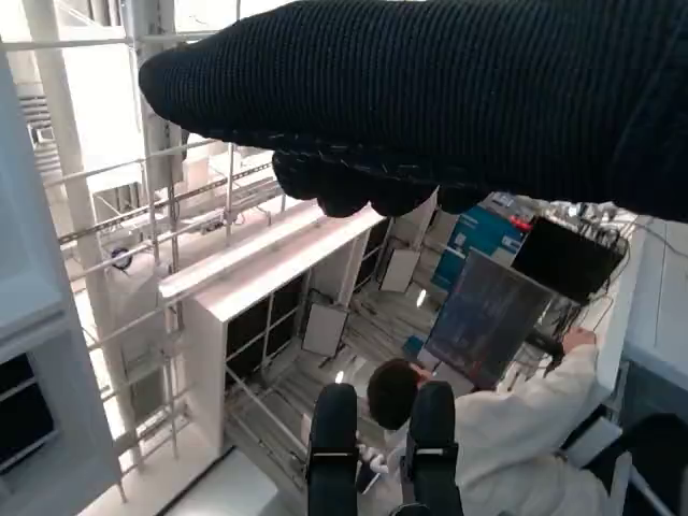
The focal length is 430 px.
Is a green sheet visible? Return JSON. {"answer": false}
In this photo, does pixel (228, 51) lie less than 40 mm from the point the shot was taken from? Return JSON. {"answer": false}
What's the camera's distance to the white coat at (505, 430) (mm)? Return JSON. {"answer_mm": 823}
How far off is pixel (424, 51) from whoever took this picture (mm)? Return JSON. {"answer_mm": 61}
